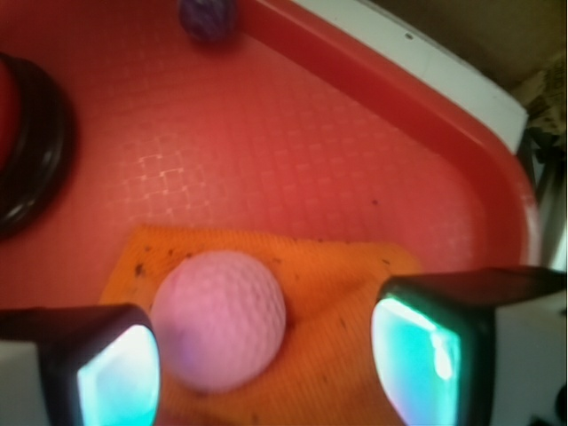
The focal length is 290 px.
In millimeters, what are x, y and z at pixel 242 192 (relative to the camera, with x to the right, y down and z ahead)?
(-12, -11, 127)

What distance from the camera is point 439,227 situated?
0.133 meters

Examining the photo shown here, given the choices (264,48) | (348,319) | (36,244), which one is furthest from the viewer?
(264,48)

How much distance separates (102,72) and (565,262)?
0.234 meters

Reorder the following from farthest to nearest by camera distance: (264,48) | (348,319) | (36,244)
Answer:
(264,48) > (36,244) > (348,319)

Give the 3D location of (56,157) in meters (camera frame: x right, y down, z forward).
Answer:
(-0.087, -0.024, 0.114)

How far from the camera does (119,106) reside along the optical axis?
0.128 meters

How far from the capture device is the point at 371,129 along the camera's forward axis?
137 millimetres

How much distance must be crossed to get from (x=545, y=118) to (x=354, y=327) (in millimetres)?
169

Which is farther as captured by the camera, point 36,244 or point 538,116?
point 538,116

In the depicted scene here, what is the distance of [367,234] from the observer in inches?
5.10

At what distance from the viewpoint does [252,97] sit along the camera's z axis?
134 mm

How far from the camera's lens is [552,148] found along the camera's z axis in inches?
5.90

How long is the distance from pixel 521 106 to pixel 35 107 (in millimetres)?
241

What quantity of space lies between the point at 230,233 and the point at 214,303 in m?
0.041

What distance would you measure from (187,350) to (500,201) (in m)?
0.146

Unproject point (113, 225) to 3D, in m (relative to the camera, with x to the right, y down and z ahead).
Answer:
(-0.066, 0.004, 0.121)

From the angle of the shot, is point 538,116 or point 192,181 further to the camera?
point 538,116

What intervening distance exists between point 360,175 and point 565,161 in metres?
0.125

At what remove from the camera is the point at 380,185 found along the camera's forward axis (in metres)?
0.133

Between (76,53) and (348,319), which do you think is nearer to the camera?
(348,319)

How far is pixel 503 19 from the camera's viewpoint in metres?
0.132

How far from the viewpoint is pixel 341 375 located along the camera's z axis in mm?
90
